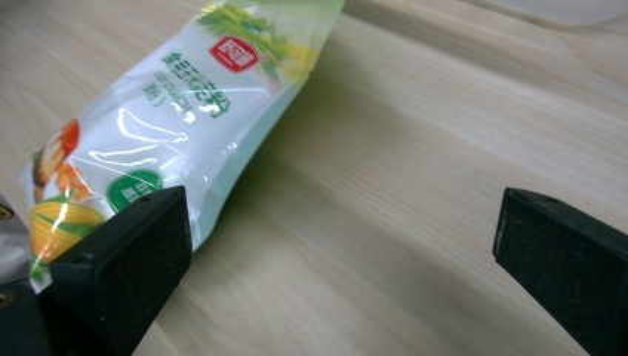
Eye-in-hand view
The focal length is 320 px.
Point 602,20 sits 14.5 cm from the camera.
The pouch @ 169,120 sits 15.2 cm from the camera.
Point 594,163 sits 13.1 cm from the camera.
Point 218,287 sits 16.7 cm from the camera.
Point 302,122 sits 18.0 cm from the camera.
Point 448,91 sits 15.9 cm from the camera.
